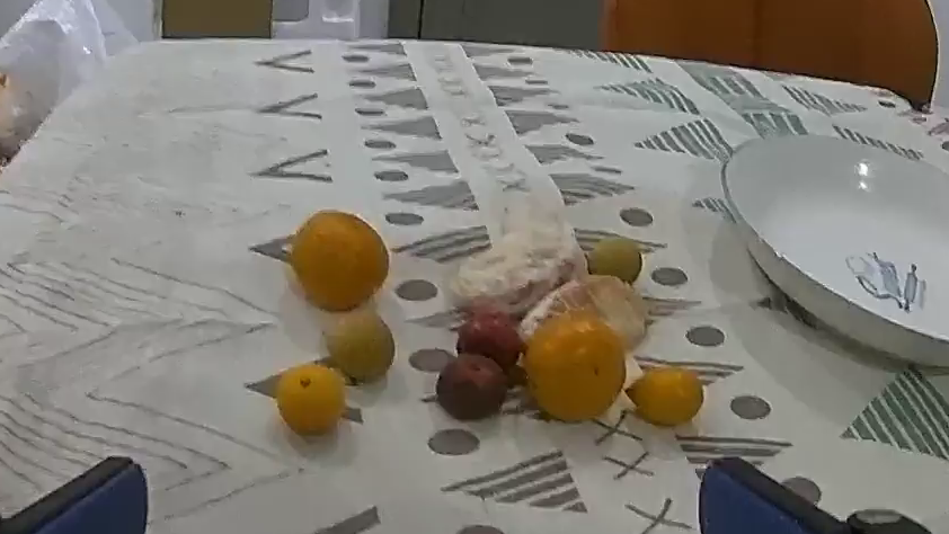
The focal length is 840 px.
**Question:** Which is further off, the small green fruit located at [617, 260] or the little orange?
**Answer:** small green fruit

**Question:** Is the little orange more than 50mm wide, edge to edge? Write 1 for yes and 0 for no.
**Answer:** 0

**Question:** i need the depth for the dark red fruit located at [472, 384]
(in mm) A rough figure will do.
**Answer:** 305

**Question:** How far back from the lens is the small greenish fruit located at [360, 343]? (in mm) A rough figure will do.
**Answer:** 317

